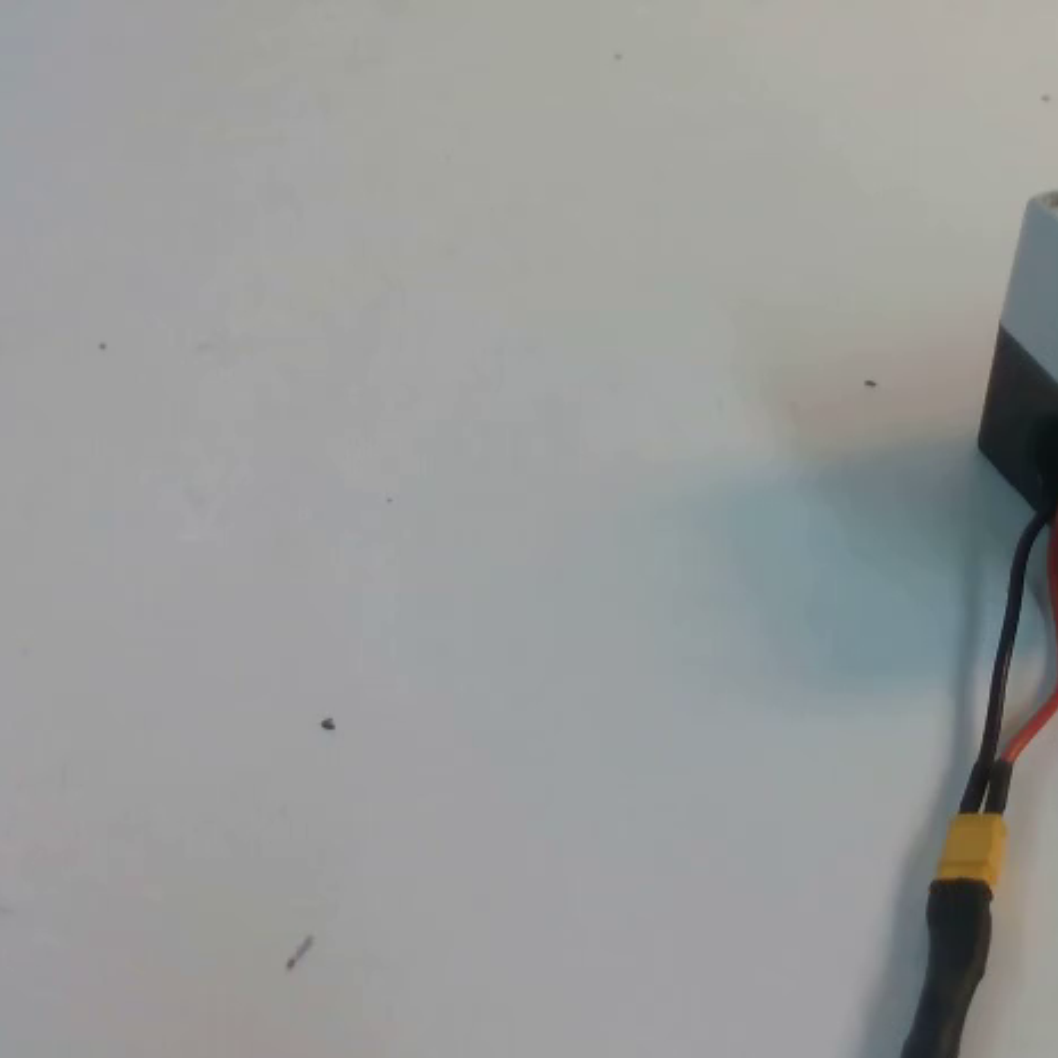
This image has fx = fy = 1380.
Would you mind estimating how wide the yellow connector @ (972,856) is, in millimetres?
11 millimetres.
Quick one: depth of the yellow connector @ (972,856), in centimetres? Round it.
25 centimetres.
